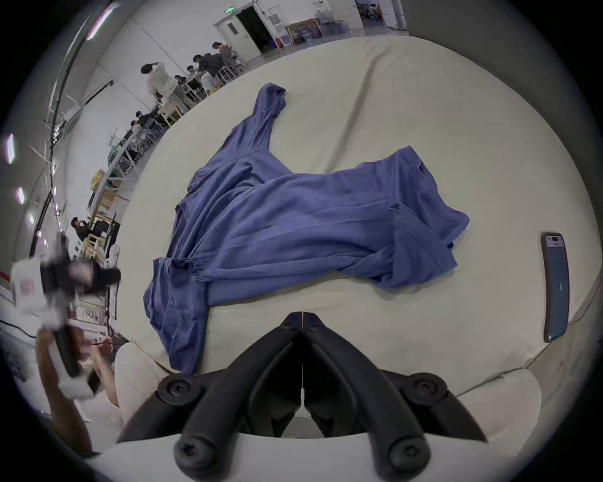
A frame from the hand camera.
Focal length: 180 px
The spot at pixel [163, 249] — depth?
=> It's about 34.7 centimeters away.
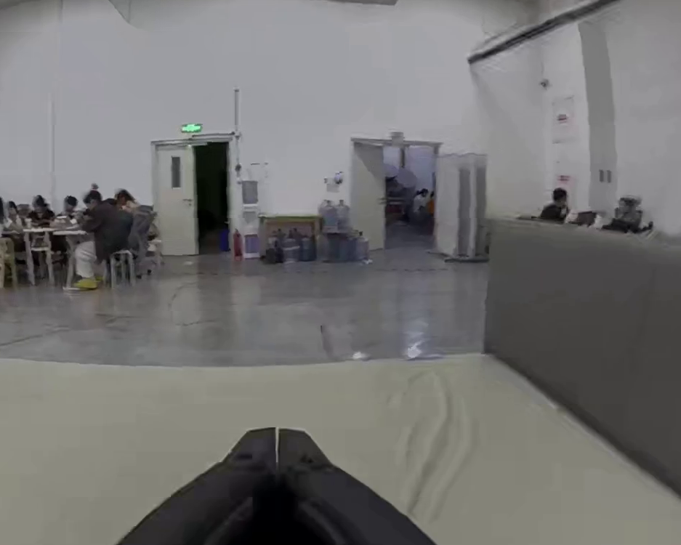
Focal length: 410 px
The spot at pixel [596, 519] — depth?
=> It's about 61.7 centimeters away.
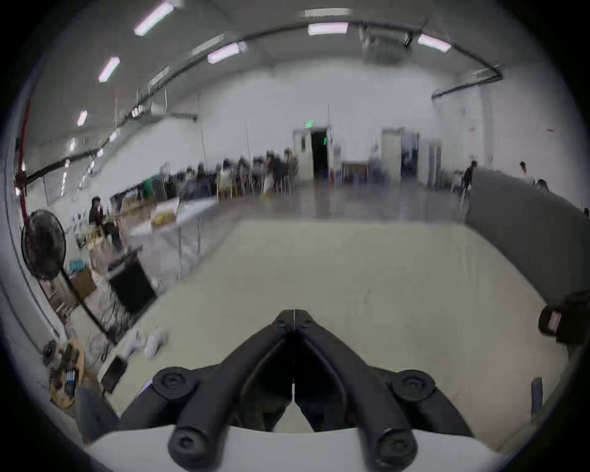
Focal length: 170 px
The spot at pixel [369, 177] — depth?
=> It's about 573.3 centimeters away.
